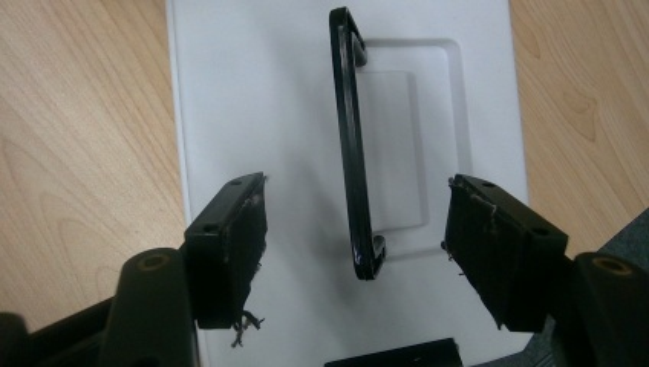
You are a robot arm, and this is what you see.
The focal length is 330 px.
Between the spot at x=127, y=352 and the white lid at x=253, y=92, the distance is 12.5 centimeters.
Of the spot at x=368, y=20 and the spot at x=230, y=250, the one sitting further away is the spot at x=368, y=20.
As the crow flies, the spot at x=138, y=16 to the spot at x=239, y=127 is 8.6 centimeters.
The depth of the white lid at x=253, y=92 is 15.4 centimeters.
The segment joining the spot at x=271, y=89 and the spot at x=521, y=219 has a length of 11.8 centimeters.
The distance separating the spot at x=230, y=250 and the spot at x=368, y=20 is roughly 13.8 centimeters.
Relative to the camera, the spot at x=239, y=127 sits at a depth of 15.3 centimeters.
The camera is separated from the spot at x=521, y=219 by 7.5 centimeters.
